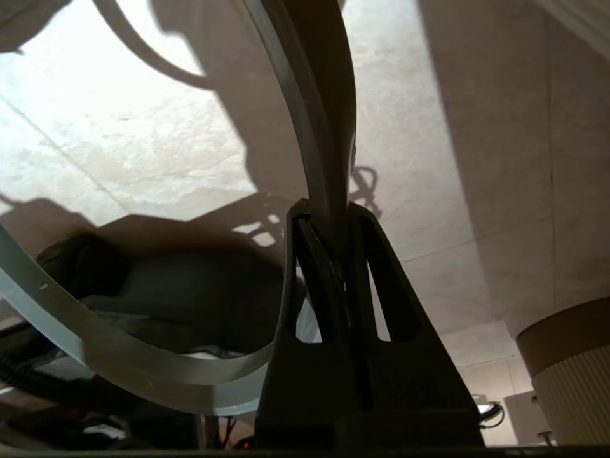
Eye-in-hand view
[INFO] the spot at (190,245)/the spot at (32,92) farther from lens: The spot at (190,245)
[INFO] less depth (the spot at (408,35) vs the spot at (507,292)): The spot at (408,35)
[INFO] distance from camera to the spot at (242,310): 62.3 centimetres
